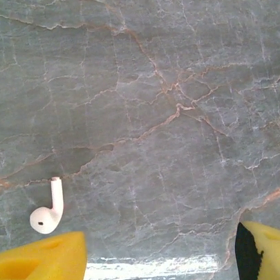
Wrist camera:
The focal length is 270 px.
Question: I'm trying to figure out if the table at (180, 74) or the earbud at (47, 211) is closer to the camera. Which?
Answer: The earbud.

Question: How much farther off is the spot at (24, 168) than the spot at (78, 236)?
Answer: Roughly 8.0 cm.

Question: Distance of the spot at (126, 223) from the lens?
Answer: Roughly 18.3 cm.

